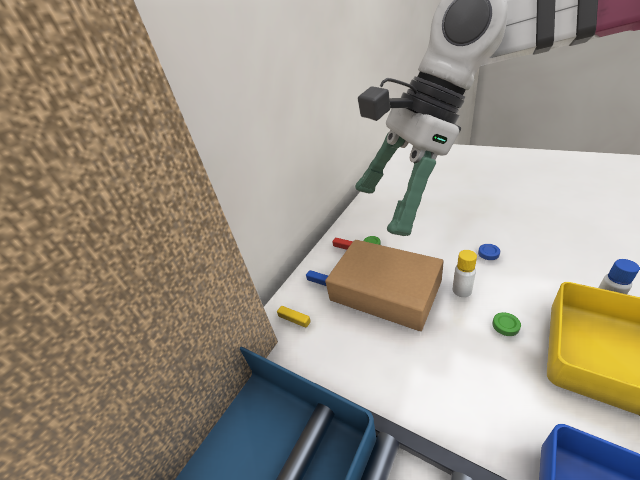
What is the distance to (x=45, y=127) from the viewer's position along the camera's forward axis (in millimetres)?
183

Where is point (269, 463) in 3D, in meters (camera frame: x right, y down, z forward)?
(-0.051, 0.227, 0.326)

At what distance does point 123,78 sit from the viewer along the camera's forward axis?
8.33 inches

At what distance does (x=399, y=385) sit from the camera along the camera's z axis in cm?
36.9

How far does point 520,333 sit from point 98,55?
0.487 metres

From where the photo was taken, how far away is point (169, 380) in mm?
296

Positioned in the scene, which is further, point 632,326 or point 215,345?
point 632,326

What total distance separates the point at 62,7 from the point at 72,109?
0.053m

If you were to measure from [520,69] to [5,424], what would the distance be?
2226 millimetres

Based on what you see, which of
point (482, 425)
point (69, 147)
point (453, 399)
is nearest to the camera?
point (69, 147)

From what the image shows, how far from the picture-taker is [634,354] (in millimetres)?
350

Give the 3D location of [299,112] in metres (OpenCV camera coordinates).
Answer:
(-0.032, -0.201, 0.506)

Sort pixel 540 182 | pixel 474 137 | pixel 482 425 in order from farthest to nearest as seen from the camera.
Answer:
pixel 474 137, pixel 540 182, pixel 482 425

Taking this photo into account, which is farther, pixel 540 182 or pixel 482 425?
pixel 540 182

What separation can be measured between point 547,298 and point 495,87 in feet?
5.975

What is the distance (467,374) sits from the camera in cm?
36.6

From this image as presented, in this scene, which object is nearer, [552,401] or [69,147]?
[69,147]

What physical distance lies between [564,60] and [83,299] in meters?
2.173

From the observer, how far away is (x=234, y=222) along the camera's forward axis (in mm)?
435

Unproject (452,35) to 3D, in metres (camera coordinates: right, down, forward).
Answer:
(0.129, -0.199, 0.312)

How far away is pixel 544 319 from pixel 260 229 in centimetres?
39.8

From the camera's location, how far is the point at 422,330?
1.376ft

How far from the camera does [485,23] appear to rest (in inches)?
11.71
